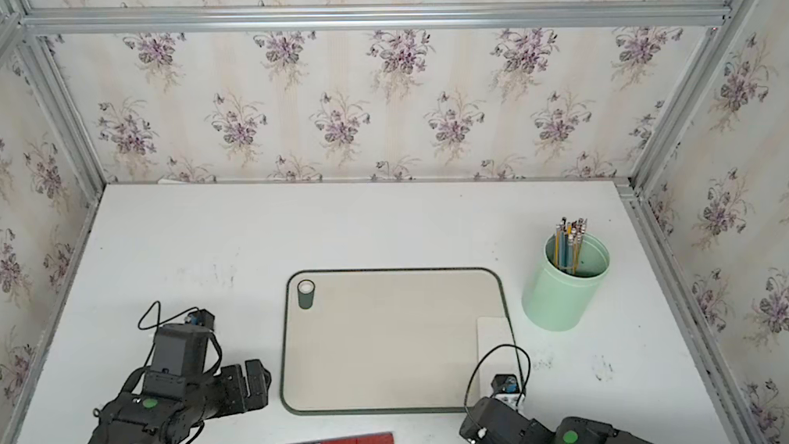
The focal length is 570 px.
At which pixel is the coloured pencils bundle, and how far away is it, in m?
(569, 234), 0.907 m
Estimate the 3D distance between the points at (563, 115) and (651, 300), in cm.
40.0
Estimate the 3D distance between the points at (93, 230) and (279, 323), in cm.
44.4
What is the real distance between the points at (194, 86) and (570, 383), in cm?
87.2
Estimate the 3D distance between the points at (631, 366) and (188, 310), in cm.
73.0
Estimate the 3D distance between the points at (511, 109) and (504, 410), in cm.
68.7
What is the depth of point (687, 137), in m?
1.136
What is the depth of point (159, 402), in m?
0.623
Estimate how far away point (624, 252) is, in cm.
113.2
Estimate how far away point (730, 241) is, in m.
1.040
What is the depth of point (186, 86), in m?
1.104
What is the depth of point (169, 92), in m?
1.113
